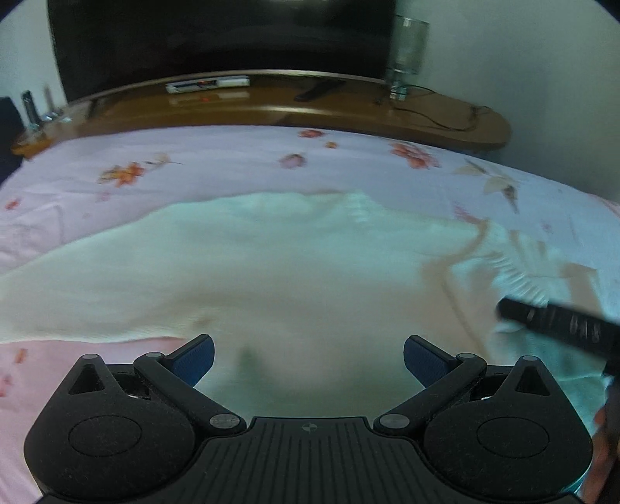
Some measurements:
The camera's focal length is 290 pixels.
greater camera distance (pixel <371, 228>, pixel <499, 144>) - Pixel <499, 144>
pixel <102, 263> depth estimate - 22.7cm
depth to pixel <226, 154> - 34.1cm
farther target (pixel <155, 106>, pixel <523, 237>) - Pixel <155, 106>
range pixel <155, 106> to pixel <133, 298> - 83.4cm
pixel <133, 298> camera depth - 20.9cm
